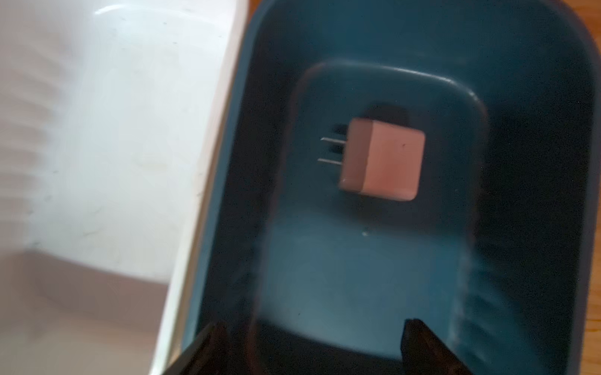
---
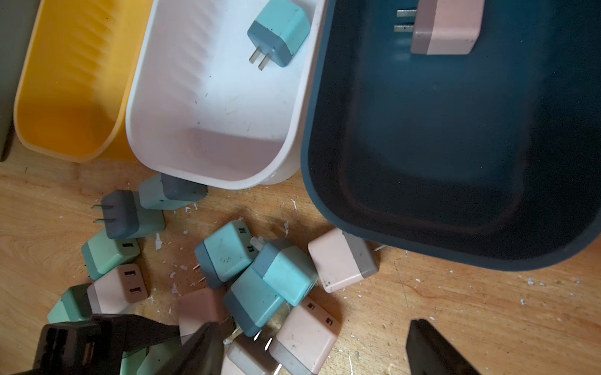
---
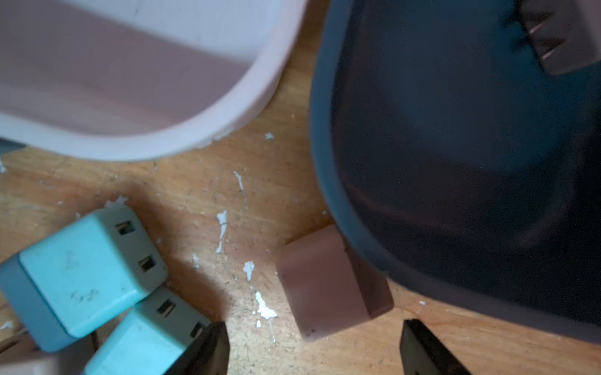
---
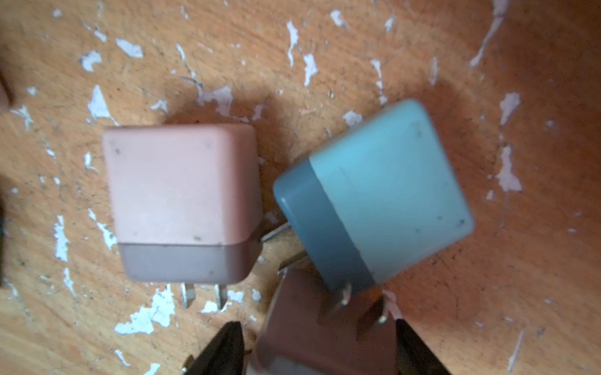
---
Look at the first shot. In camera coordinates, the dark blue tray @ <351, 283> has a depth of 16.8 cm.
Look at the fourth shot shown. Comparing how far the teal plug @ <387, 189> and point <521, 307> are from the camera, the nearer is the teal plug @ <387, 189>.
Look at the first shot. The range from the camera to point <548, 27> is 11.4 cm.
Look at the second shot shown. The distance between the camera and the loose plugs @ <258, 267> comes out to 19.6 cm.
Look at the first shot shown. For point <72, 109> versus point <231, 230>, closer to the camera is point <231, 230>.
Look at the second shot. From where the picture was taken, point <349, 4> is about 19.6 cm away.
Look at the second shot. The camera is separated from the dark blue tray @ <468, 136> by 19.1 cm.
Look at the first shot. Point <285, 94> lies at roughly 17.4 cm from the camera.
